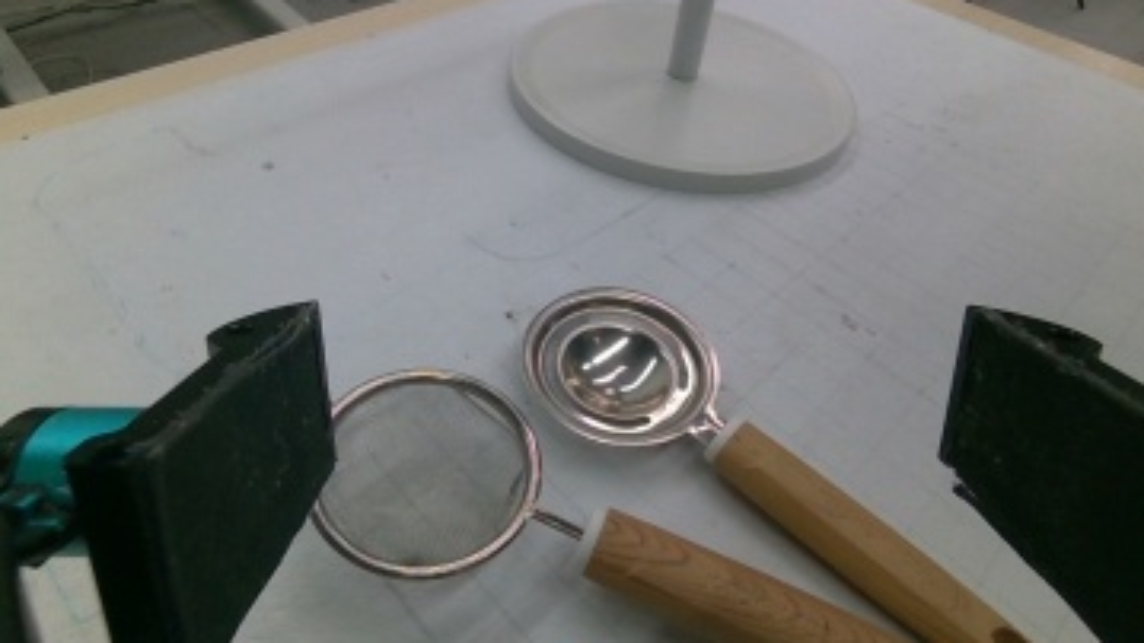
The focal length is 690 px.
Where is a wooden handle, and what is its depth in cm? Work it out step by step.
Pixel: (842, 529)
Edges: (868, 592), (907, 542)
Span in pixels = sqrt((907 - 868)^2 + (592 - 542)^2) = 63 px
True span: about 1.9 cm
Depth = focal length * true span / span in pixels = 690 * 1.9 / 63 = 20.8 cm
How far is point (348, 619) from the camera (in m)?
0.20
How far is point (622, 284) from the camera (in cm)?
30.3
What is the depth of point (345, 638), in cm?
19.3
